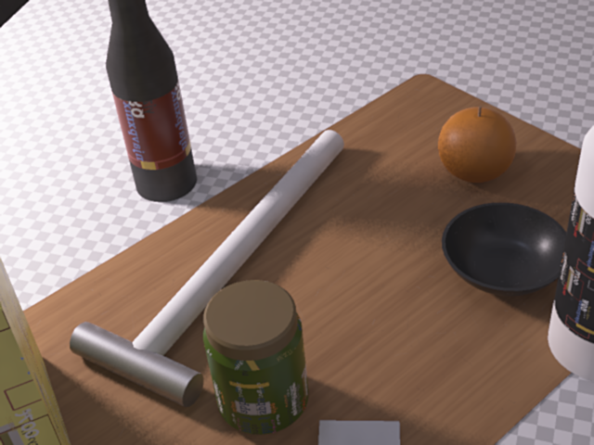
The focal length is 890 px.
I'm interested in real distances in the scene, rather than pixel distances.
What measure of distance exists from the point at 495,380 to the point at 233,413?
19.6 centimetres

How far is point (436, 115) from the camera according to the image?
0.915m

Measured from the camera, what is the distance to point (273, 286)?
2.019ft

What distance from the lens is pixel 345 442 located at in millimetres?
628

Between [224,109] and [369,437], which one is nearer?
[369,437]

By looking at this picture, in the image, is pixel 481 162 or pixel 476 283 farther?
pixel 481 162

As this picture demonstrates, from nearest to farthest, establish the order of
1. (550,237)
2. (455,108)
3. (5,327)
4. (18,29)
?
(5,327), (550,237), (455,108), (18,29)

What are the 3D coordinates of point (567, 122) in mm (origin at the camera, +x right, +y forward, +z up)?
(271, 892, 100)

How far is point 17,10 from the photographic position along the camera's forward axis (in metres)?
2.413

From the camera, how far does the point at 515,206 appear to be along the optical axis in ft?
2.497

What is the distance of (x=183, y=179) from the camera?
2.750 ft

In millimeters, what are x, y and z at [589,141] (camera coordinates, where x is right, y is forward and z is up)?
(183, 559, 51)

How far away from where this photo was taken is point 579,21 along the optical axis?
103.2 cm

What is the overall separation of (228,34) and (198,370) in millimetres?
505

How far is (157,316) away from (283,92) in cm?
35.4

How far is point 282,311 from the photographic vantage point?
1.963ft

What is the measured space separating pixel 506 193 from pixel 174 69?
31.9cm
